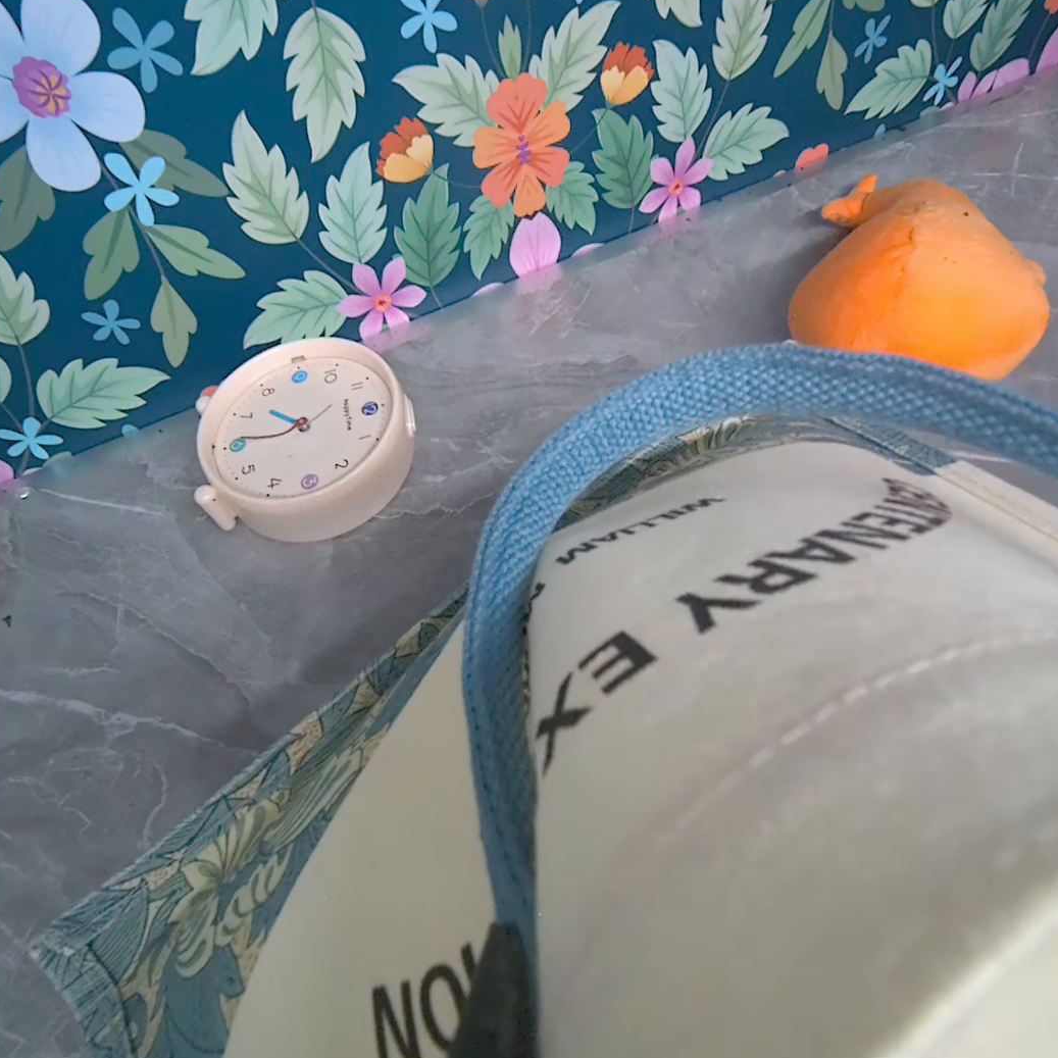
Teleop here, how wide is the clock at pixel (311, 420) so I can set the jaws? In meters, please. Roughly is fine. 0.13
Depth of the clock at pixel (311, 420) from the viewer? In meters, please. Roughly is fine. 0.42
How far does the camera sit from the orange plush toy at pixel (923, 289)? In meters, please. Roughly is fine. 0.35
